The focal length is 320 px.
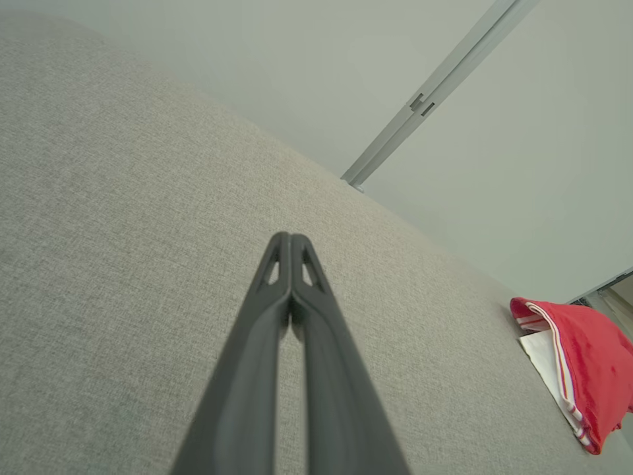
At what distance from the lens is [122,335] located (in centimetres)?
16.1

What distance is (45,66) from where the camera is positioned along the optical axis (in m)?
0.239

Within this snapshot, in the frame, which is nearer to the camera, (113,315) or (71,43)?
(113,315)

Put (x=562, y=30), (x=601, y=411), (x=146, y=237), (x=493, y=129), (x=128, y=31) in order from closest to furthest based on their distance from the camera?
(x=146, y=237) < (x=601, y=411) < (x=128, y=31) < (x=562, y=30) < (x=493, y=129)

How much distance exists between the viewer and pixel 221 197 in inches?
10.54

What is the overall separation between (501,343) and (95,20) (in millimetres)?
826

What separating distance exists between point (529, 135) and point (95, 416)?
3.063ft

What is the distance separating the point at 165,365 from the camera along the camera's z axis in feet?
0.546

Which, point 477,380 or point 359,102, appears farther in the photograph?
point 359,102

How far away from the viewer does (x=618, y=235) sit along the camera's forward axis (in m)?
1.033

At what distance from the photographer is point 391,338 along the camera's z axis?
0.291 metres

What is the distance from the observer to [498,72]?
0.677m

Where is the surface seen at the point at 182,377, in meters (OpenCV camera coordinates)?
(-0.073, 0.077, 0.169)

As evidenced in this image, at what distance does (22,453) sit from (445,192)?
35.49 inches

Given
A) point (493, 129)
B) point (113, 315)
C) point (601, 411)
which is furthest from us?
point (493, 129)

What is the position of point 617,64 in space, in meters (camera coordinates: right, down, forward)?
(0.631, -0.362, 0.691)

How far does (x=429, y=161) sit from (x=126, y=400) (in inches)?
31.28

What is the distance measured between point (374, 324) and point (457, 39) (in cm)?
60.7

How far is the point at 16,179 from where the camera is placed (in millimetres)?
168

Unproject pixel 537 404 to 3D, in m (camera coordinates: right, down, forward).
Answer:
(0.249, 0.190, 0.386)

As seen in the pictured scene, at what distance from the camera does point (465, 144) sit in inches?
30.69

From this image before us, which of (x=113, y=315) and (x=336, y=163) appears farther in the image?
(x=336, y=163)

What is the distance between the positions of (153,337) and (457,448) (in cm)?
24.8
